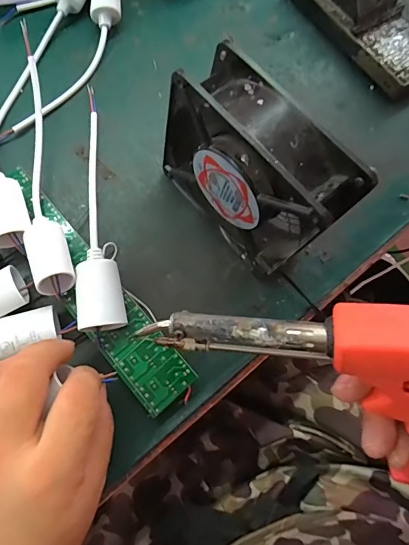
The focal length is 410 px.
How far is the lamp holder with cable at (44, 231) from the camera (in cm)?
30.6
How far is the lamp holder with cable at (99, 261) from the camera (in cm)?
30.8
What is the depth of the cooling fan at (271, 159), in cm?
27.0
